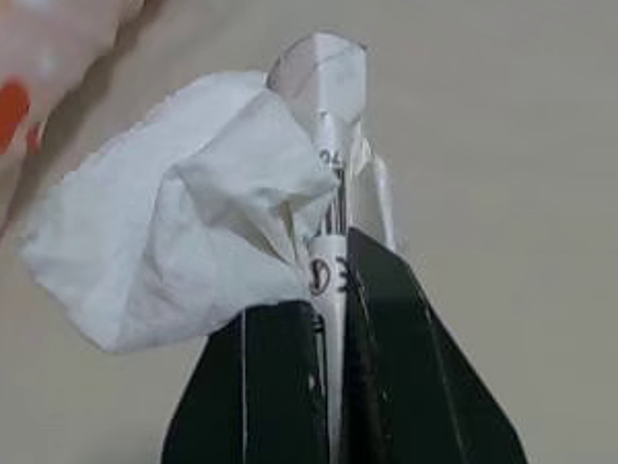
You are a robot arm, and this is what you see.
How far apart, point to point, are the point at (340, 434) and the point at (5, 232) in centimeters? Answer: about 35.3 cm
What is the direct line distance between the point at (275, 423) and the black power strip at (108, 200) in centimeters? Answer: I can't see the black power strip here.
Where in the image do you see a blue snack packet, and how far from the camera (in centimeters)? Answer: I don't see a blue snack packet.
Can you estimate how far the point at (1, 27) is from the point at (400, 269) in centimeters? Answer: about 31.7 cm
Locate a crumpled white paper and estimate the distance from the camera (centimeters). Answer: (202, 196), 9.1 cm
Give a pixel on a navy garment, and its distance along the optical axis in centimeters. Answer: No navy garment in view, so I can't say.
